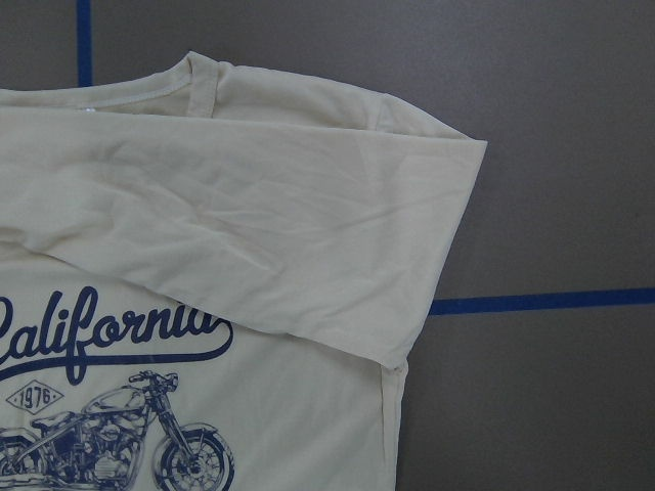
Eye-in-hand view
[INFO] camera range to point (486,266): 30.8 centimetres.
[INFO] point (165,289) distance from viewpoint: 30.7 centimetres.
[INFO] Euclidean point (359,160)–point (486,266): 10.8 centimetres.
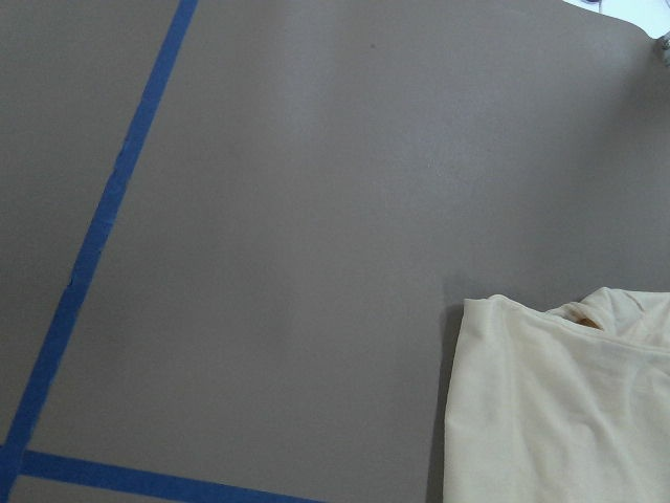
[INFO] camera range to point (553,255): 32.1 centimetres.
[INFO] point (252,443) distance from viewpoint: 23.5 centimetres.
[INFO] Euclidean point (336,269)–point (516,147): 16.3 centimetres.
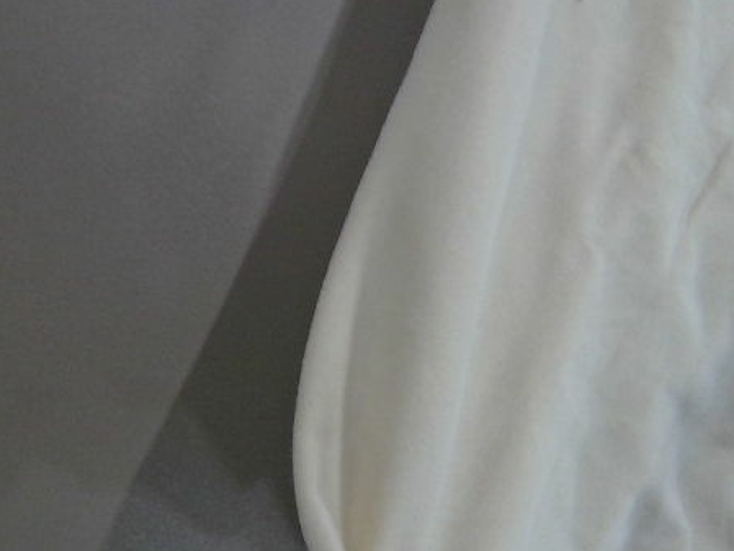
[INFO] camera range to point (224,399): 16.9 centimetres.
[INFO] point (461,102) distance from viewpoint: 16.9 centimetres.
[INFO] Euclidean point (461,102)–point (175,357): 8.4 centimetres.
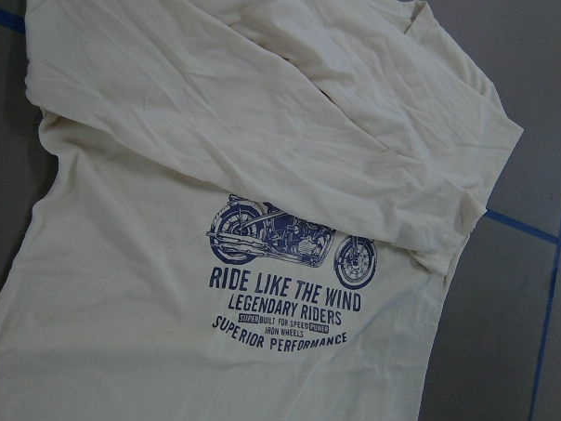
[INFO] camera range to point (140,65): 31.4 centimetres.
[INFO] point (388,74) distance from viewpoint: 42.8 centimetres.
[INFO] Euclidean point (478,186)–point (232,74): 30.5 centimetres.
